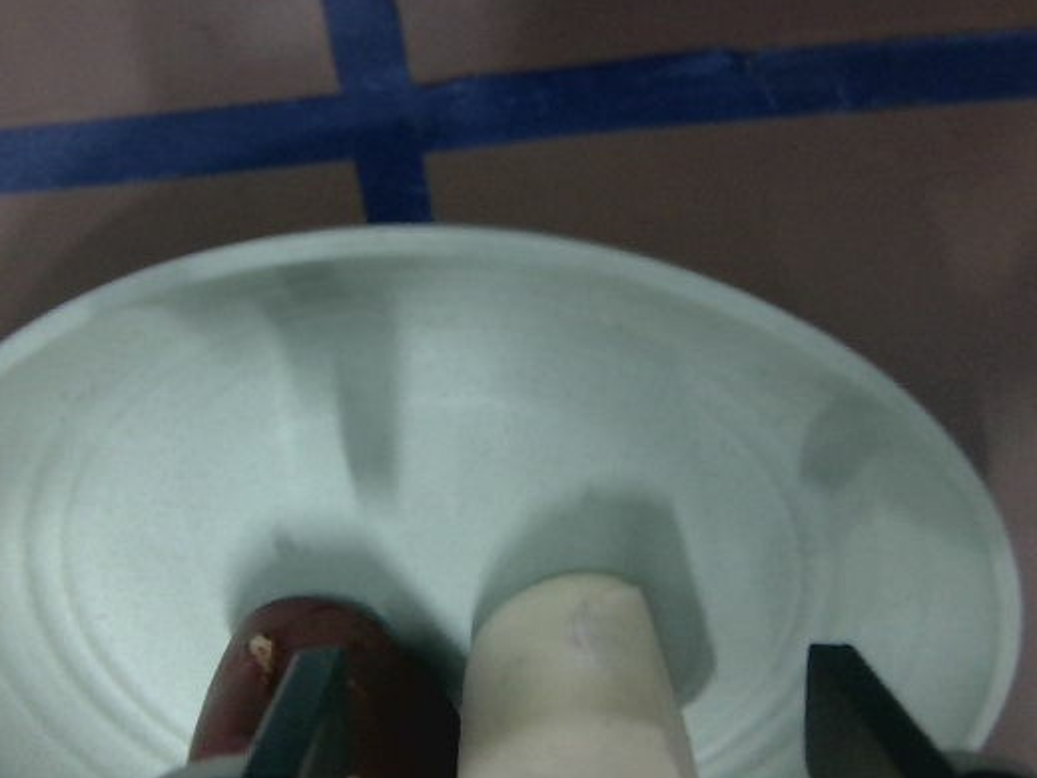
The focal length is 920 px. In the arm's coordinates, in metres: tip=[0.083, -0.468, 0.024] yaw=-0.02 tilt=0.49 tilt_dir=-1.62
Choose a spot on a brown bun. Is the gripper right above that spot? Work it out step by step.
Brown bun: pixel (383, 707)
Where the gripper would land: (571, 683)
Error right in the picture ≈ -0.034 m
Error up in the picture ≈ -0.013 m
Picture right, in the arm's axes = (cos(yaw), sin(yaw)) = (cos(-0.02), sin(-0.02)) = (1.000, -0.020)
Picture up, in the arm's axes = (-sin(yaw), cos(yaw)) = (0.020, 1.000)
Move = error right × picture right + error up × picture up = -0.034 × (1.000, -0.020) + (-0.013) × (0.020, 1.000) = (-0.034, -0.012) m
Goal = tip + move = (0.083, -0.468) + (-0.034, -0.012) = (0.049, -0.480) m
Length of the move = √((-0.034)² + (-0.012)²) = 0.036 m
Lined up (within 0.02 m)? 0.036 ≥ 0.02, so no
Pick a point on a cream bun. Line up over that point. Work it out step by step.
Cream bun: pixel (567, 669)
Where the gripper would land: (571, 683)
Error right in the picture ≈ -0.001 m
Error up in the picture ≈ 0.005 m
Picture right, in the arm's axes = (cos(yaw), sin(yaw)) = (cos(-0.02), sin(-0.02)) = (1.000, -0.020)
Picture up, in the arm's axes = (-sin(yaw), cos(yaw)) = (0.020, 1.000)
Move = error right × picture right + error up × picture up = -0.001 × (1.000, -0.020) + 0.005 × (0.020, 1.000) = (-0.001, 0.005) m
Goal = tip + move = (0.083, -0.468) + (-0.001, 0.005) = (0.082, -0.463) m
Length of the move = √((-0.001)² + 0.005²) = 0.005 m
Lined up before moving (within 0.02 m)? 0.005 < 0.02, so yes
